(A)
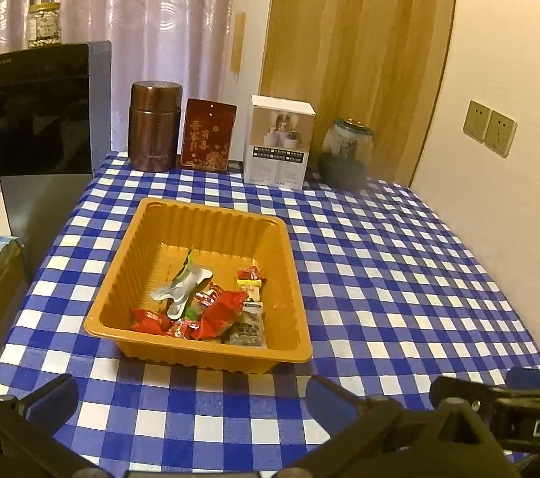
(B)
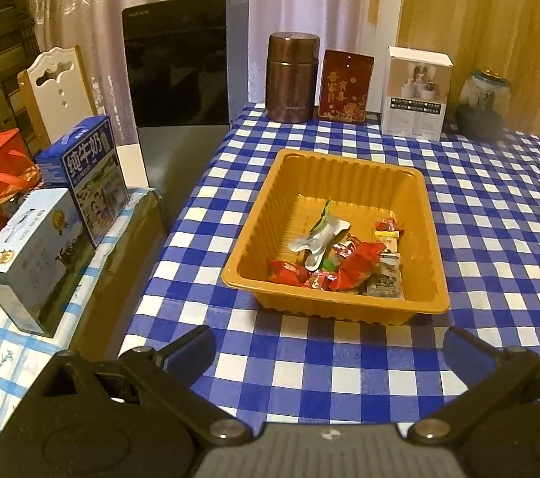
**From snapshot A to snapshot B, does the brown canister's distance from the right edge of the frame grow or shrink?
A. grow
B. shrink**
B

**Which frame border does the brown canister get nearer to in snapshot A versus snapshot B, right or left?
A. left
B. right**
A

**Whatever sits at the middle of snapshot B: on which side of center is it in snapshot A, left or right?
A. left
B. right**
A

